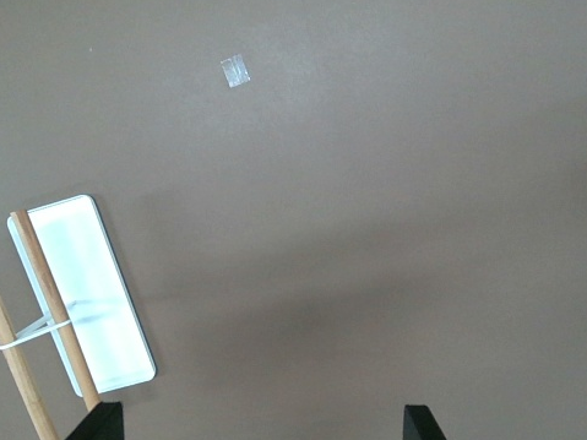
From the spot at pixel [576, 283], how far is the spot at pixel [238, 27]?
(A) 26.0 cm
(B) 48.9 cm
B
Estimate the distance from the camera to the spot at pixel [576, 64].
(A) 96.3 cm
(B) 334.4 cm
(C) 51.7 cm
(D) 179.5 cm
C
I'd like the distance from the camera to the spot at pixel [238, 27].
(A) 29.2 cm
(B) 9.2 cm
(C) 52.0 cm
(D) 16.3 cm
C
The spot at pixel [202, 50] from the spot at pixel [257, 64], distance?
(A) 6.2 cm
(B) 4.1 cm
A
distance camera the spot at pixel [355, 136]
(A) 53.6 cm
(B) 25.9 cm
A
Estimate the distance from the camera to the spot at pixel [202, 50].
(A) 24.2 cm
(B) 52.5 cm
B
